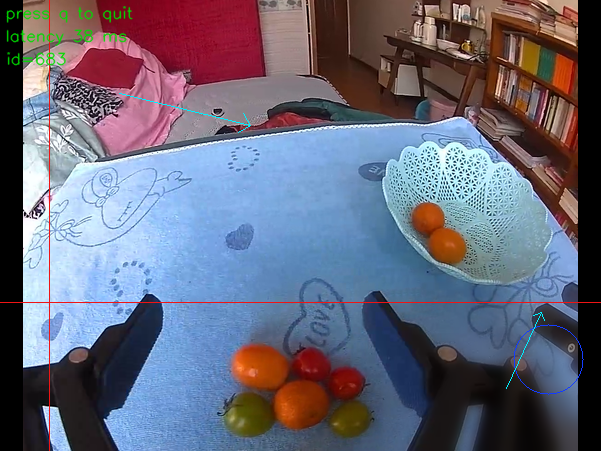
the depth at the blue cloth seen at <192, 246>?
11.4 inches
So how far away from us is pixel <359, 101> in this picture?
106.6 inches
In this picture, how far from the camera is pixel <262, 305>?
9.7 inches
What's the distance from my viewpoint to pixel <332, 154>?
16.9 inches
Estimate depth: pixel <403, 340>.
3.3 inches
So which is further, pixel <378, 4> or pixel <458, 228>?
pixel <378, 4>
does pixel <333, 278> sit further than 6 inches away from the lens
yep
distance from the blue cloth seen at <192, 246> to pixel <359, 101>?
112.3 inches
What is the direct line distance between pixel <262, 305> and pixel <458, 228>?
9.7 inches
